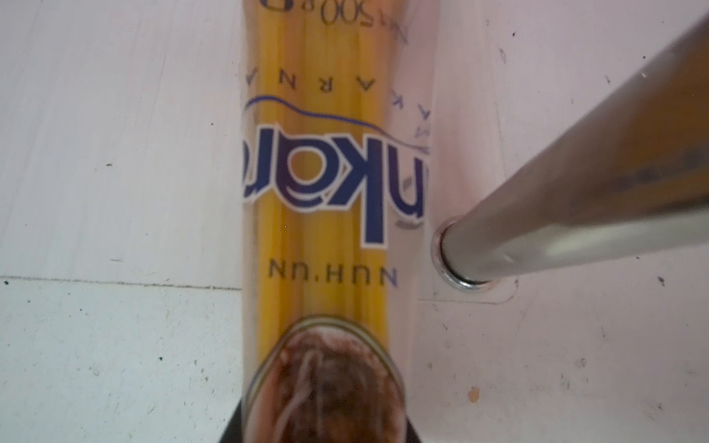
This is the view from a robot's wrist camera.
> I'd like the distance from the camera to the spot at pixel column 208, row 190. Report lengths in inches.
6.1 in, roughly.
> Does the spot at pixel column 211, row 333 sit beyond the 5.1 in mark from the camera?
Yes
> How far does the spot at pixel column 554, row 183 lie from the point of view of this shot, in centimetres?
Looks like 8.1 cm.
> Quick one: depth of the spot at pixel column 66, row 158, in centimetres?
Roughly 15.5 cm.
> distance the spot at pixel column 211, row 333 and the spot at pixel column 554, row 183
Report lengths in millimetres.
About 194 mm, straight-line.
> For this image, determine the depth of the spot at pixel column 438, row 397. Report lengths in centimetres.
The camera is 20.3 cm from the spot at pixel column 438, row 397.
